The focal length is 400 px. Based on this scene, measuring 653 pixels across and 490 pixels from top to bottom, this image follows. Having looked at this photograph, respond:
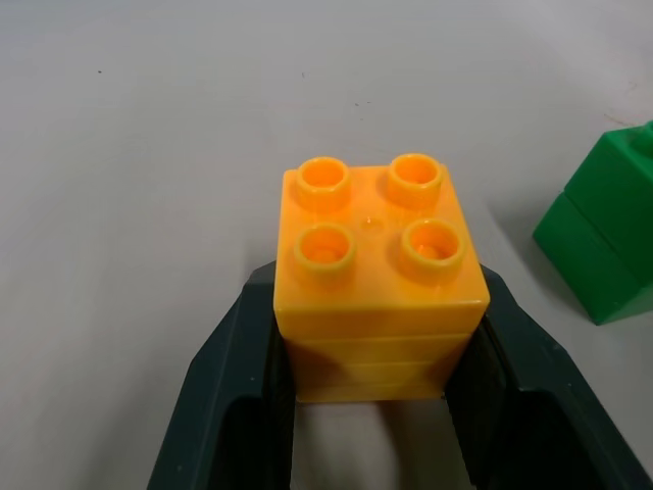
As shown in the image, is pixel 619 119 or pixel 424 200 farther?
pixel 619 119

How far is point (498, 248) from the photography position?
11.1cm

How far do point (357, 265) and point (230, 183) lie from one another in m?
0.072

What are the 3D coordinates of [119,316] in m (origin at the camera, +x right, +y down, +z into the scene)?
(-0.050, 0.017, 0.097)

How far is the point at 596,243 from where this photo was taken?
0.092m

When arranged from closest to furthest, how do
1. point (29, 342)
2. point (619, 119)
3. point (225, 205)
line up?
1. point (29, 342)
2. point (225, 205)
3. point (619, 119)

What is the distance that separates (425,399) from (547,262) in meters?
0.055

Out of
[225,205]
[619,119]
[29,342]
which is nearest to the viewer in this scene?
[29,342]

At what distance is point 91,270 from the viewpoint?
0.345 feet

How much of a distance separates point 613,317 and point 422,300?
64mm

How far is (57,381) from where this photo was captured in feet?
0.286

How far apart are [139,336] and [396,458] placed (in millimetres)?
63

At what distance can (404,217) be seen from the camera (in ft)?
0.240

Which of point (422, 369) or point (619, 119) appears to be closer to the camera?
point (422, 369)

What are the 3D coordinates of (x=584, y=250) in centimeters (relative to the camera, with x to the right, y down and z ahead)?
(6.2, 0.1, 9.6)

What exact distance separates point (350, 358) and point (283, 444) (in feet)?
0.062

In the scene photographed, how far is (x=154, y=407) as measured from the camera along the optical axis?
83 mm

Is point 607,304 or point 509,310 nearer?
point 509,310

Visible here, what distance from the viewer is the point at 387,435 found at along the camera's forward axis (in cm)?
7.8

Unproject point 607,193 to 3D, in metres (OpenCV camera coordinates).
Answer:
(0.061, -0.011, 0.087)

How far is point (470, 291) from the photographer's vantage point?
0.063 meters

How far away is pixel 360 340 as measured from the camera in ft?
0.226

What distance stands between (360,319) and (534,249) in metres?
0.071
